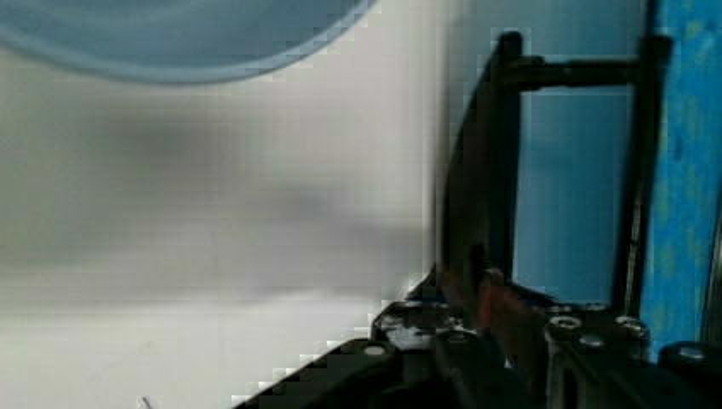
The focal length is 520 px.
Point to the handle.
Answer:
[579,74]

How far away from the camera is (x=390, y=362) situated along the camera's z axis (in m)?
0.109

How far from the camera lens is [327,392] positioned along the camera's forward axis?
0.336 feet
